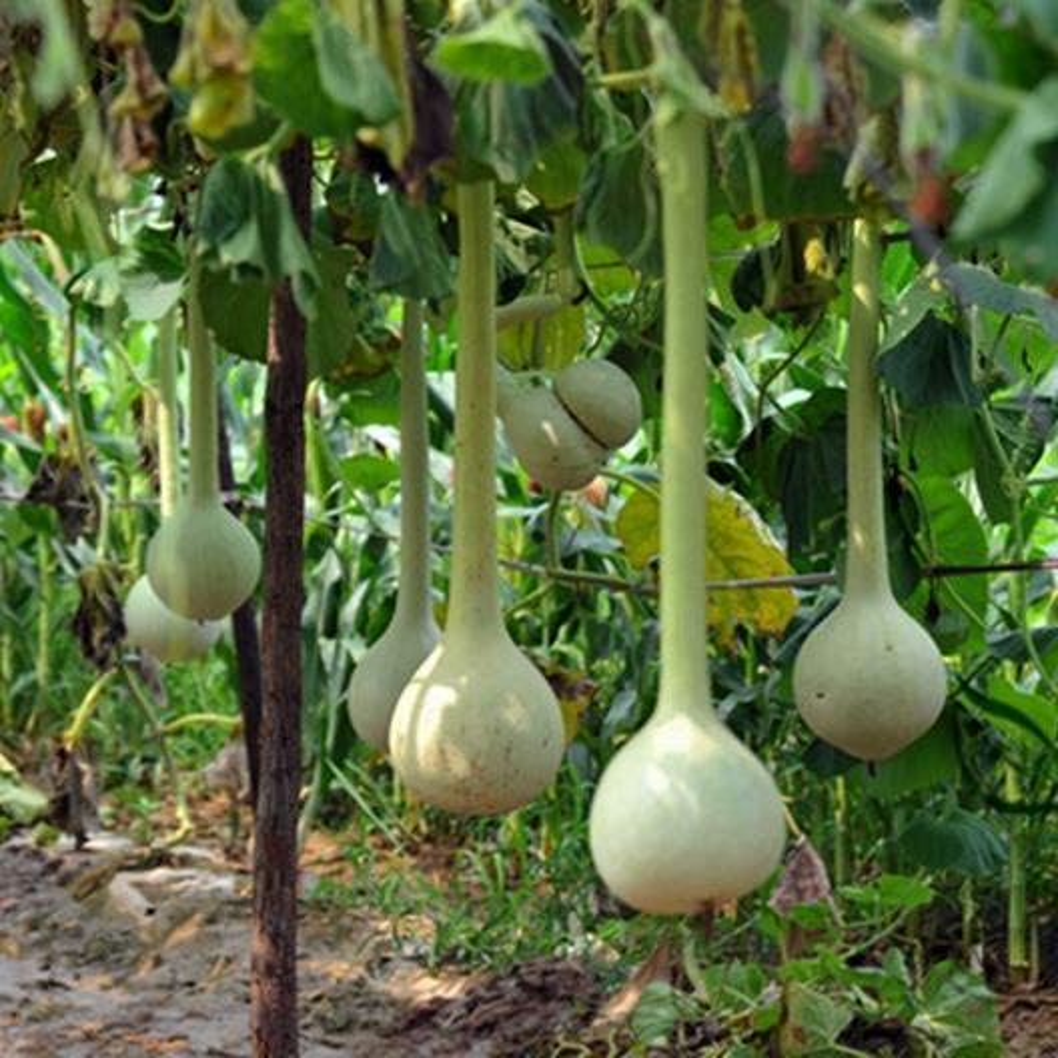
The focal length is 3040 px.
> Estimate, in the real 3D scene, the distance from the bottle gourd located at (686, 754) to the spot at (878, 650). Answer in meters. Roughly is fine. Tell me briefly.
Roughly 0.7 metres in a straight line.
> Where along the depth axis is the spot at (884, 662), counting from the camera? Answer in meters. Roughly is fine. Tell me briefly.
Looks like 3.1 metres.
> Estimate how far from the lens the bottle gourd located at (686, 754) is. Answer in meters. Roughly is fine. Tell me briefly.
Depth: 2.4 metres.
